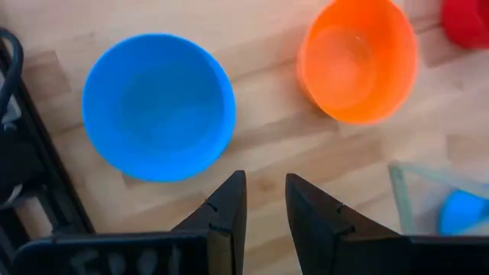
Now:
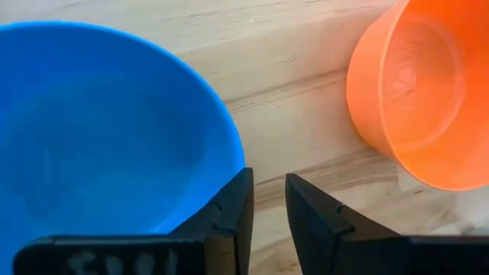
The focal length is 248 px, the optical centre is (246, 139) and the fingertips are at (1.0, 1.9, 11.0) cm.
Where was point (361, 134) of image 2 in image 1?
[309, 99]
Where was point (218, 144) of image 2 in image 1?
[226, 102]
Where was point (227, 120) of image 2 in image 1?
[230, 88]
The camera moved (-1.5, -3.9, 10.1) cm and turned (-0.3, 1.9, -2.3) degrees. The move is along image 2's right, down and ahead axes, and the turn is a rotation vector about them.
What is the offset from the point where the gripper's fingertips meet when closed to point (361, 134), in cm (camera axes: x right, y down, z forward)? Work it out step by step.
In image 1: (309, 99)
Lens distortion: small
Without the rotation = (309, 99) rotated by (0.3, -1.9, 2.3) degrees = (302, 100)
Parallax in x = 302 − 361 = -59 px
Pixels from centre = 302 − 246 = 56 px
Depth = (focal length × move right − pixels from centre × move ahead) ÷ parallax = (248 × (-1.5) − 56 × 10.1) ÷ (-59) = (-372 − 565.6) ÷ (-59) = -937.6 ÷ (-59) = 15.9 cm
Right of the camera = (x − centre x) × depth ÷ focal length = (361 − 246) × 15.9 ÷ 248 = 7.4 cm
Down from the camera = (y − centre y) × depth ÷ focal length = (134 − 139) × 15.9 ÷ 248 = -0.3 cm
From the fingertips = (right, down, depth) − fingertips = (7.4, -0.3, 15.9) − (1.0, 1.9, 11.0) = (6.4, -2.2, 4.9) cm
Between the fingers? no
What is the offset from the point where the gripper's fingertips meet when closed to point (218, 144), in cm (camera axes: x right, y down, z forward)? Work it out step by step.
In image 1: (226, 102)
Lens distortion: small
Without the rotation = (226, 102) rotated by (0.3, -1.9, 2.3) degrees = (219, 100)
Parallax in y = 100 − 144 = -44 px
Pixels from centre = 100 − 139 = -39 px
Depth = (focal length × move down − pixels from centre × move ahead) ÷ parallax = (248 × (-3.9) − (-39) × 10.1) ÷ (-44) = (-967.2 − (-393.9)) ÷ (-44) = -573.3 ÷ (-44) = 13.0 cm
Right of the camera = (x − centre x) × depth ÷ focal length = (218 − 246) × 13.0 ÷ 248 = -1.5 cm
Down from the camera = (y − centre y) × depth ÷ focal length = (144 − 139) × 13.0 ÷ 248 = 0.3 cm
From the fingertips = (right, down, depth) − fingertips = (-1.5, 0.3, 13.0) − (1.0, 1.9, 11.0) = (-2.5, -1.6, 2.0) cm
Between the fingers? no
